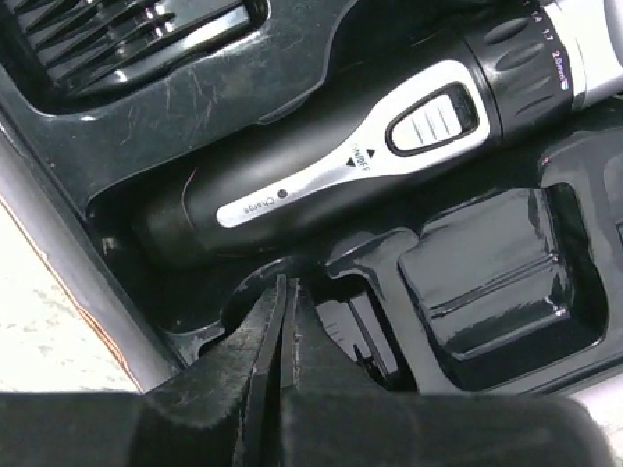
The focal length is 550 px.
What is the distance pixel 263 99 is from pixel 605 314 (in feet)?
0.38

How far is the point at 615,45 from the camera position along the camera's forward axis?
136 mm

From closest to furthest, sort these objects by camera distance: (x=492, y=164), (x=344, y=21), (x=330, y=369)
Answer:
1. (x=330, y=369)
2. (x=344, y=21)
3. (x=492, y=164)

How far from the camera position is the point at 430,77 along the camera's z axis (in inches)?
5.34

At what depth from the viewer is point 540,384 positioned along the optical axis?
0.16m

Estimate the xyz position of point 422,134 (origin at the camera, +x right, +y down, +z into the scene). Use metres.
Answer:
(0.028, -0.025, 0.139)

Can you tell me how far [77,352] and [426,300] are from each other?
0.14m

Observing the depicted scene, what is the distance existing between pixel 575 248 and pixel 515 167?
0.109 feet

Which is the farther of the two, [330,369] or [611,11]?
[611,11]

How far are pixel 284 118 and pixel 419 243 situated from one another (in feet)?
0.17

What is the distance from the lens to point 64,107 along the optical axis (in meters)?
0.13

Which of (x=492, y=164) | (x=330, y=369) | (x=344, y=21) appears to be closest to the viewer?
(x=330, y=369)

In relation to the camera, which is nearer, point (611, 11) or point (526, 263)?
point (611, 11)

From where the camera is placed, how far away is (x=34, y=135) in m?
0.13

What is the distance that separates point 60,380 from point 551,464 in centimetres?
22.3

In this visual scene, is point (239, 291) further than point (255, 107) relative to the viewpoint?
Yes

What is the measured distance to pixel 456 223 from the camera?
159 mm

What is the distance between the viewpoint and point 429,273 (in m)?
0.17

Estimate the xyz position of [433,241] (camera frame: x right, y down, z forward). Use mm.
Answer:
(36, 2, 160)

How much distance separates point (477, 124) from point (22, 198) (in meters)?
0.11

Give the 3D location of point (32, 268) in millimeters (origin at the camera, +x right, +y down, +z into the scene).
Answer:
(-103, 13, 199)

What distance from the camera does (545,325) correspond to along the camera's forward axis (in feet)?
0.57

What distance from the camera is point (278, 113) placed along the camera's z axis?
0.14 metres
